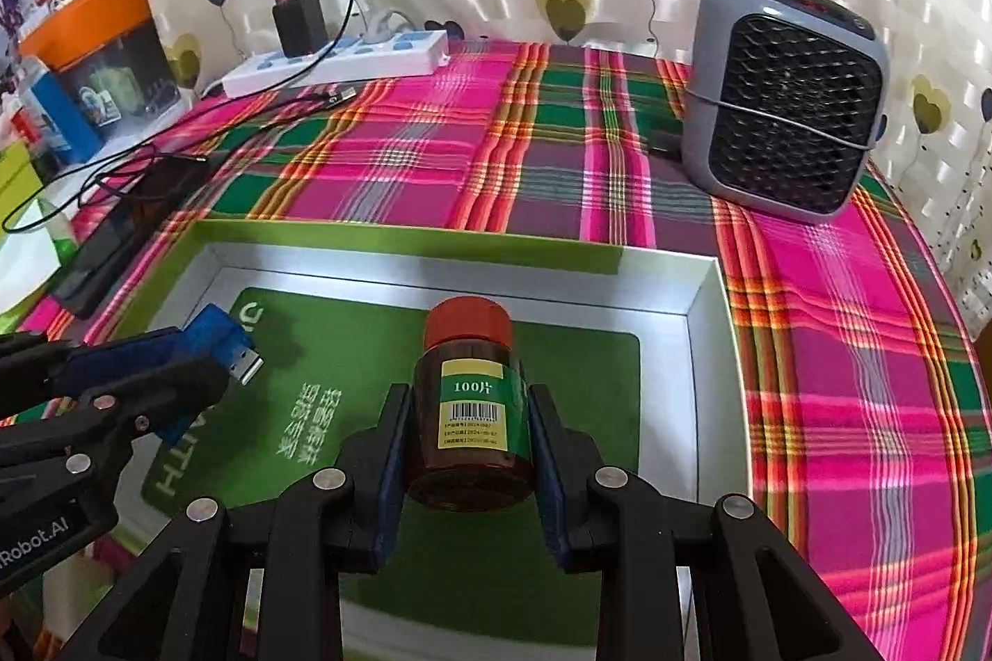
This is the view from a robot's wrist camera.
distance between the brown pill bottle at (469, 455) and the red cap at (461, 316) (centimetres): 4.3
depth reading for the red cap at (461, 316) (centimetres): 12.0
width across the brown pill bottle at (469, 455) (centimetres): 2.7
